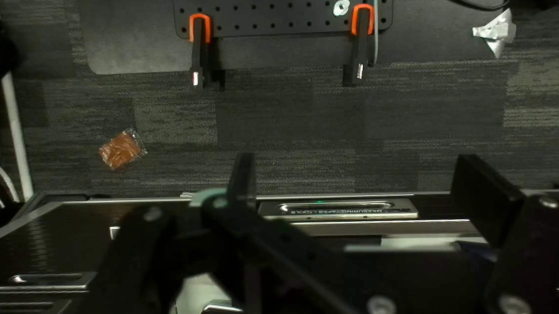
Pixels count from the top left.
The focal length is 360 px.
<question>Compute the depth of the surface at (540, 257) in camera coordinates.</question>
<answer>3in</answer>
<question>Work out which of the surface at (135, 122) and the surface at (245, 189) is closer to the camera.</question>
<answer>The surface at (245, 189)</answer>
<question>ok so the surface at (555, 166) and the surface at (111, 265), which one is further away from the camera in this shot</question>
<answer>The surface at (555, 166)</answer>
<question>How far from the camera would you say the surface at (252, 162) is?</question>
<answer>6in</answer>
<question>Could you estimate how far the surface at (118, 187) is from the camera?</question>
<answer>64in</answer>
<question>Determine the distance from the surface at (118, 187) to the surface at (555, 166).</question>
<answer>70in</answer>
